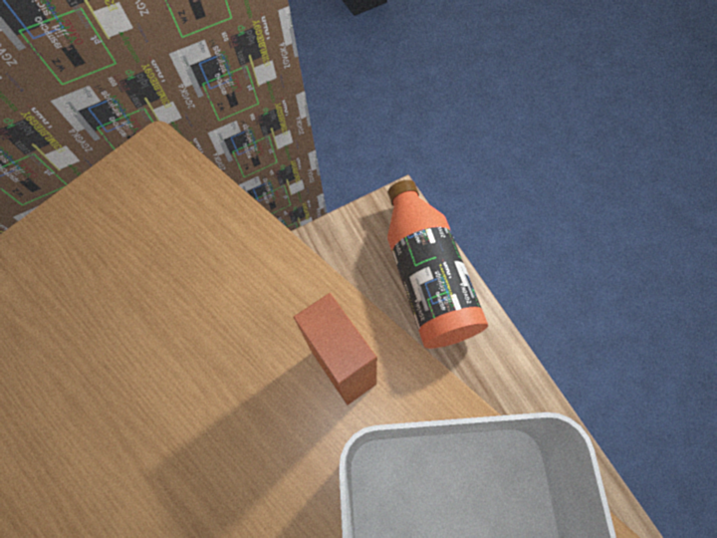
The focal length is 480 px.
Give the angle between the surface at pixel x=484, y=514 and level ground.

0°

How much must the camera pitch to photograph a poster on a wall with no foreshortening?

67°

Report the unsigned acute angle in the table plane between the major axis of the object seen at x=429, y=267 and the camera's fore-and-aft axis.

11°

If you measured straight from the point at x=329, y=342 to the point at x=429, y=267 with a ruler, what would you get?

0.128 m

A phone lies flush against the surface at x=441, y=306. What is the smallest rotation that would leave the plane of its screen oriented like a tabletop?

19°

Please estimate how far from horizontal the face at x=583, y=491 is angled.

90°

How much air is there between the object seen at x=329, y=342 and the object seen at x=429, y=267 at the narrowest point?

0.052 m

